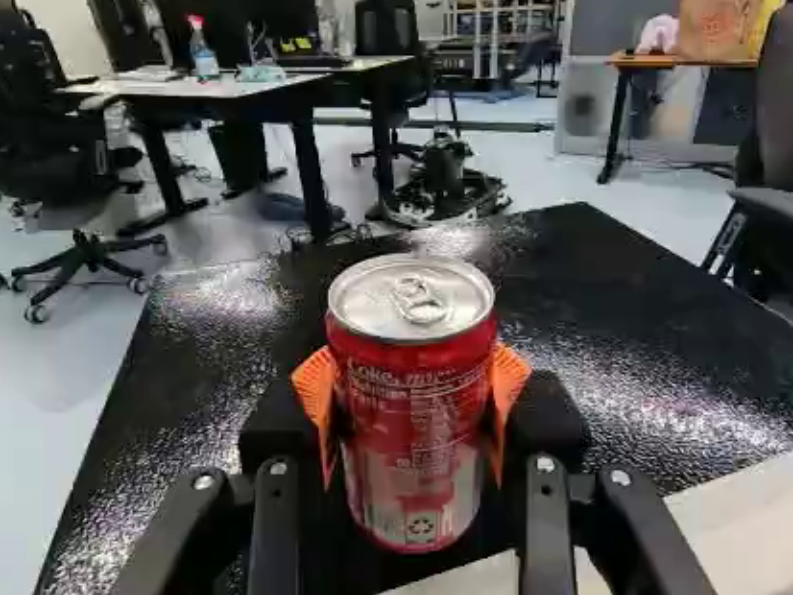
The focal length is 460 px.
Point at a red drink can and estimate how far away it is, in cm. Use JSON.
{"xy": [417, 415], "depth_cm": 14.7}
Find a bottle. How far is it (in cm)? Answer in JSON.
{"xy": [200, 48], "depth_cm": 182.1}
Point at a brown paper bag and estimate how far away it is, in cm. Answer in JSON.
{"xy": [717, 23], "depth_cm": 223.0}
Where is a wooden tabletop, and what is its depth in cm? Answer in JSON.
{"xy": [646, 60], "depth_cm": 249.6}
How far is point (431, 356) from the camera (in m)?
0.138
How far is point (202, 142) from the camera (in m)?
4.259
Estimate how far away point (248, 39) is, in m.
1.847
